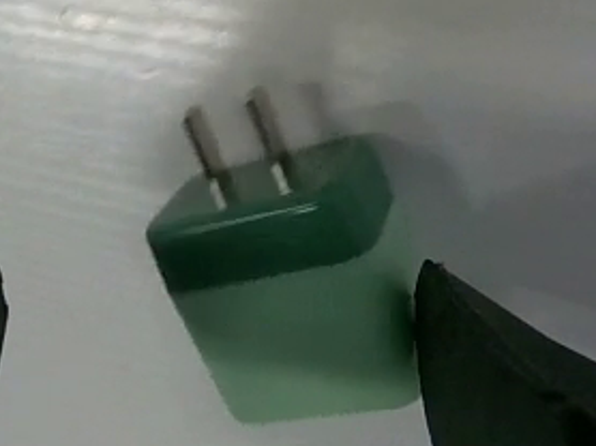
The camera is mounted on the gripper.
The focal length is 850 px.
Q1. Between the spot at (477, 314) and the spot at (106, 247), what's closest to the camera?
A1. The spot at (477, 314)

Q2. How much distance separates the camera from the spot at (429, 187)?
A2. 15.9 centimeters

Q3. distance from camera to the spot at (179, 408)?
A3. 20.1 centimeters

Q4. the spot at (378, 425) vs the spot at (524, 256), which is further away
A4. The spot at (378, 425)

